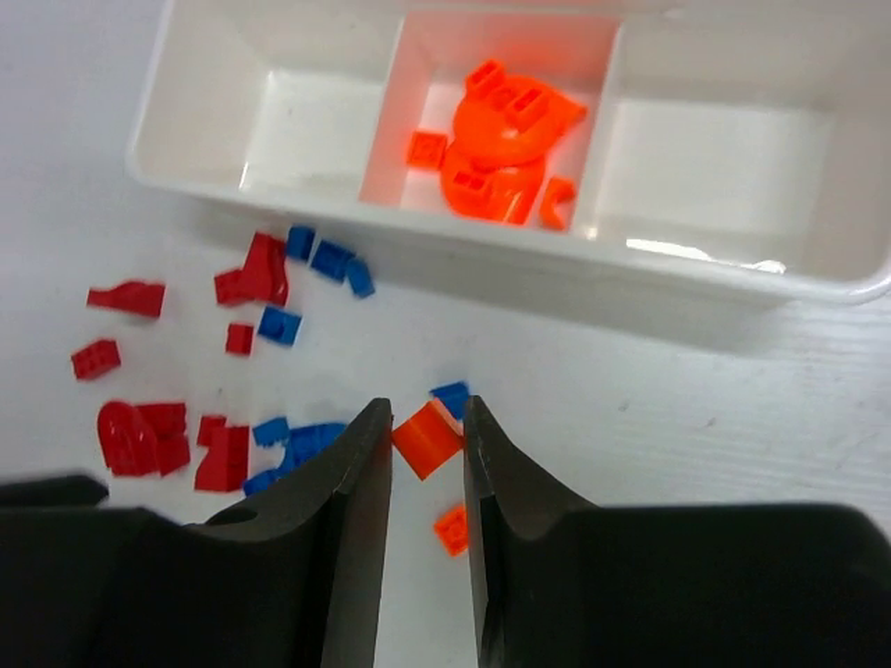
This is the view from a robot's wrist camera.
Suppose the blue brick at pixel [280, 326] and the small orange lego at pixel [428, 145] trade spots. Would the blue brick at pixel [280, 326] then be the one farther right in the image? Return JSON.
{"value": "yes"}

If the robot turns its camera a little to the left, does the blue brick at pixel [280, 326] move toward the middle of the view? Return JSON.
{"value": "yes"}

